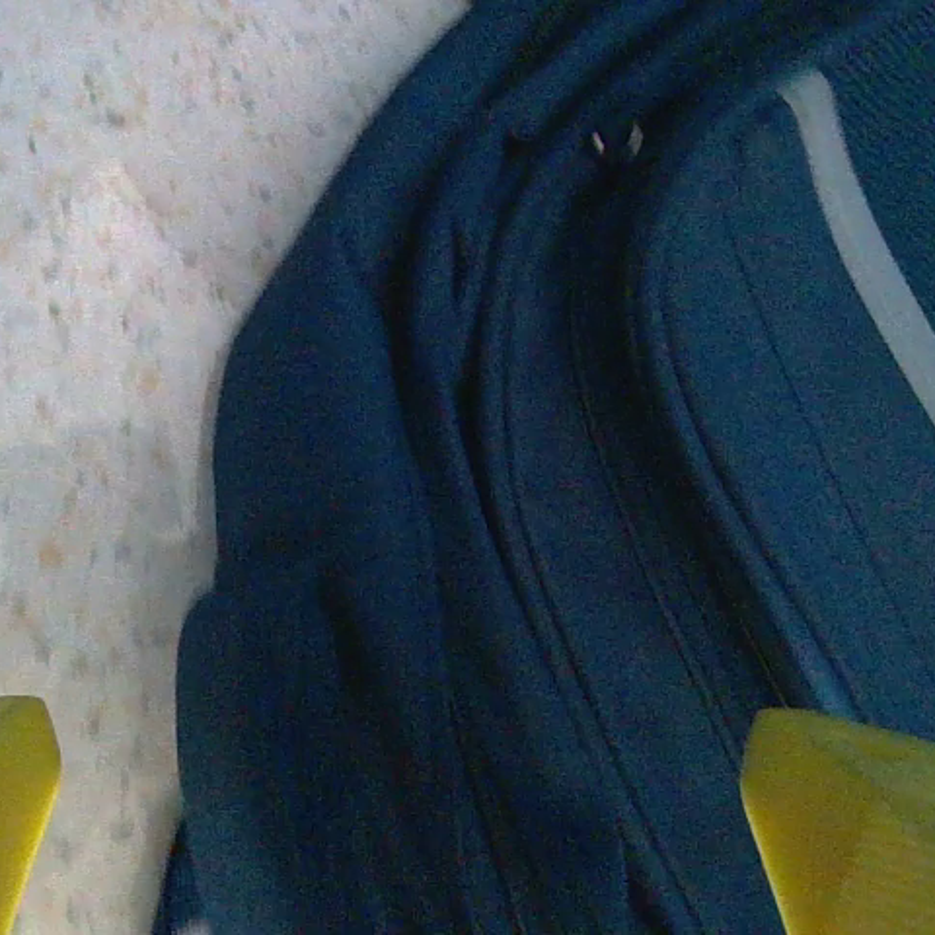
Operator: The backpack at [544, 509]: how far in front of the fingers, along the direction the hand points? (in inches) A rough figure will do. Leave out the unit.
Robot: 3
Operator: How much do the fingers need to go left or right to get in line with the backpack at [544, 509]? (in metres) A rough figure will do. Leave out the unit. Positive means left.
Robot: -0.03
